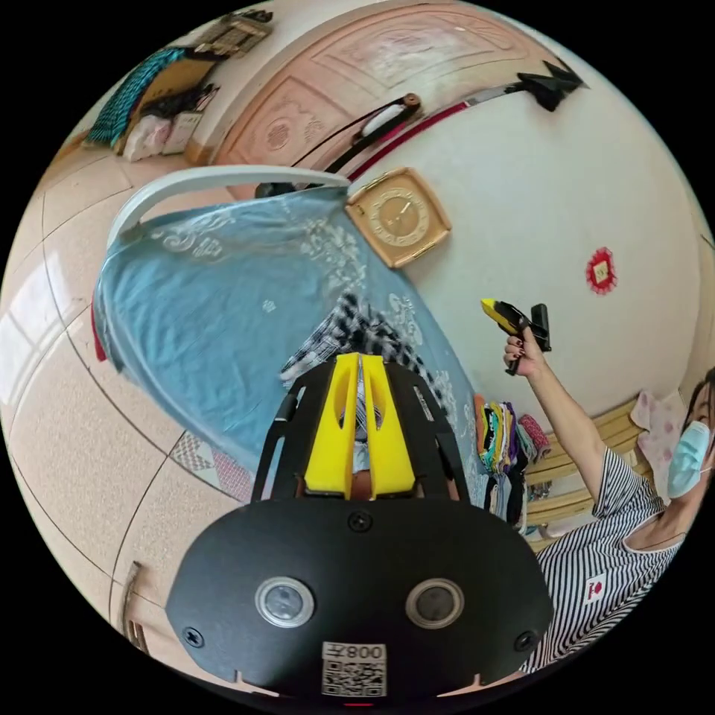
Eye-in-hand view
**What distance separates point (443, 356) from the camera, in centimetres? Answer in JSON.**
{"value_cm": 113.8}

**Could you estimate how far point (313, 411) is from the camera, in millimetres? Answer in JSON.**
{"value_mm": 86}

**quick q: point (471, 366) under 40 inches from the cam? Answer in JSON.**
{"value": false}

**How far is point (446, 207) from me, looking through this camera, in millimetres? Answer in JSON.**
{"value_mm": 817}

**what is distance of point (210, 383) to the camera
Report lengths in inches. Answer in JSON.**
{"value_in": 10.6}

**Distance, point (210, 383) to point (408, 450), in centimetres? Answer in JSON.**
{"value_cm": 31.3}

